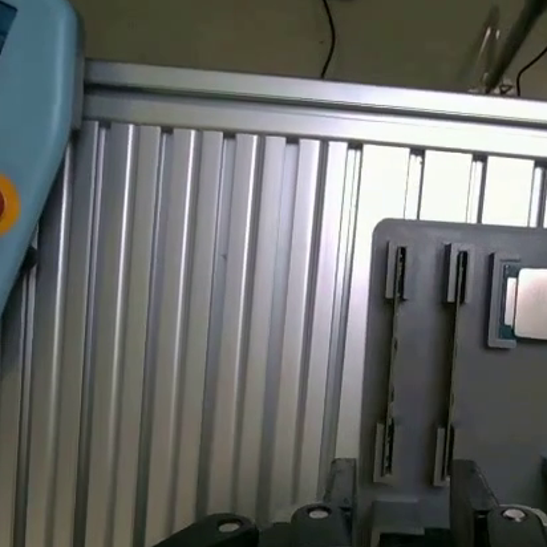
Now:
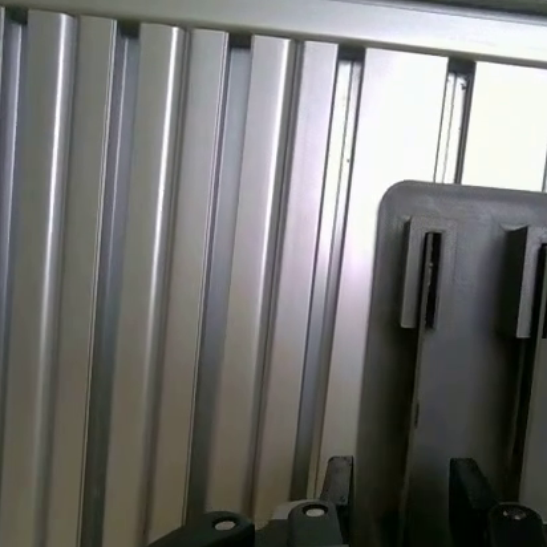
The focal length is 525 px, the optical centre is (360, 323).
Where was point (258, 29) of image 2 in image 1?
[302, 135]
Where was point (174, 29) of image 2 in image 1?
[255, 137]
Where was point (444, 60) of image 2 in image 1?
[407, 150]
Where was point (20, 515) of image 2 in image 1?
[167, 419]
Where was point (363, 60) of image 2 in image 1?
[361, 151]
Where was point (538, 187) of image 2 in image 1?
[463, 220]
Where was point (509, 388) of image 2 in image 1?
[449, 334]
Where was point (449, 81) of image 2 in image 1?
[411, 161]
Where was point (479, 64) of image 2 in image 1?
[427, 151]
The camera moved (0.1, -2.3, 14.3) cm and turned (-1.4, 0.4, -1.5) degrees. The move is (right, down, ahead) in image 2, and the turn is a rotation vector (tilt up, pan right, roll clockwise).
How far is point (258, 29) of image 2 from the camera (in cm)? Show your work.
Match in image 1: (302, 135)
Lens distortion: small
With the camera's turn undone = (302, 135) rotated by (1.4, -0.4, 1.5) degrees = (303, 119)
Shift in y = 119 - 29 = 90 px
Pixels from centre = 119 - 323 = -204 px
Depth = (focal length * move down - pixels from centre * move ahead) / shift = (525 * (-2.3) - (-204) * 14.3) / 90 = (-1207.5 - (-2917.2)) / 90 = 1709.7 / 90 = 19.0 cm
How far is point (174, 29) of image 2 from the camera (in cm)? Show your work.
Match in image 1: (255, 137)
Lens distortion: small
With the camera's turn undone = (255, 137) rotated by (1.4, -0.4, 1.5) degrees = (255, 119)
Shift in y = 119 - 29 = 90 px
Pixels from centre = 119 - 323 = -204 px
Depth = (focal length * move down - pixels from centre * move ahead) / shift = (525 * (-2.3) - (-204) * 14.3) / 90 = (-1207.5 - (-2917.2)) / 90 = 1709.7 / 90 = 19.0 cm
